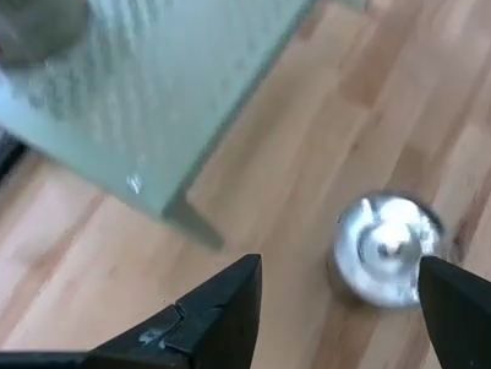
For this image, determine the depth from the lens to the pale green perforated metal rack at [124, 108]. 9 inches.
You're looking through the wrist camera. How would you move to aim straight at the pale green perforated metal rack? Left by 5 inches and up by 1 inch.
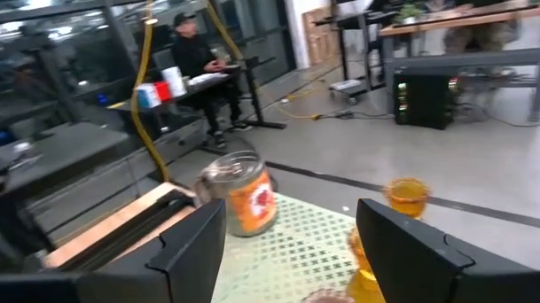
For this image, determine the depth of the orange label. 14 inches.
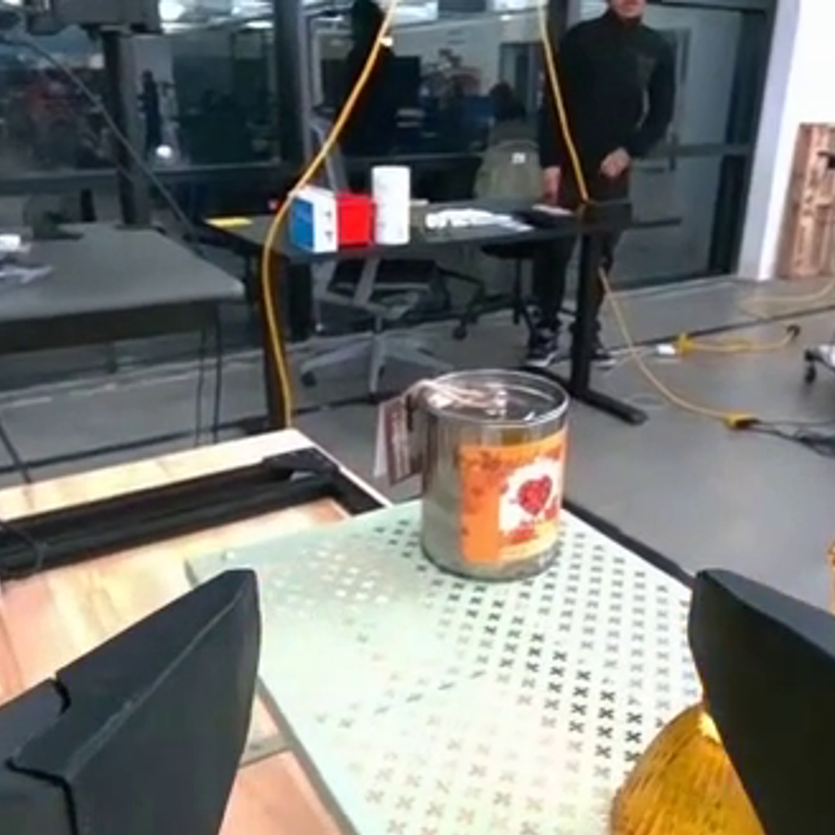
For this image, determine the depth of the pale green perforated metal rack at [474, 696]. 14 inches.
